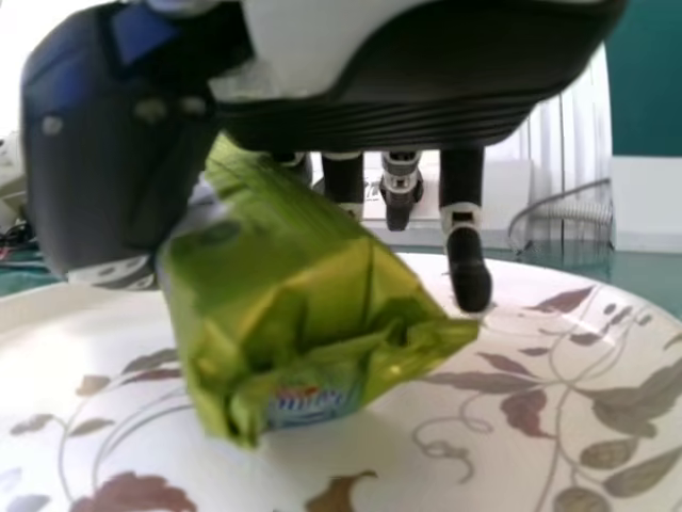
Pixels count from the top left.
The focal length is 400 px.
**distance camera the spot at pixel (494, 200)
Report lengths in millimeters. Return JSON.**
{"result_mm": 420}

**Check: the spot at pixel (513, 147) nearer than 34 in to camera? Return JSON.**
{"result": true}

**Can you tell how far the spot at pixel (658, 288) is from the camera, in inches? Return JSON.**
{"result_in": 8.5}

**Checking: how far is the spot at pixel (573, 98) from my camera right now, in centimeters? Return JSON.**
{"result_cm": 42.1}

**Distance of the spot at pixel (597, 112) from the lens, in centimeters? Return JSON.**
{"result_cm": 40.9}

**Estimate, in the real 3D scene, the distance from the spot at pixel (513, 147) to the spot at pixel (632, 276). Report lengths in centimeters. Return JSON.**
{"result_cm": 25.9}

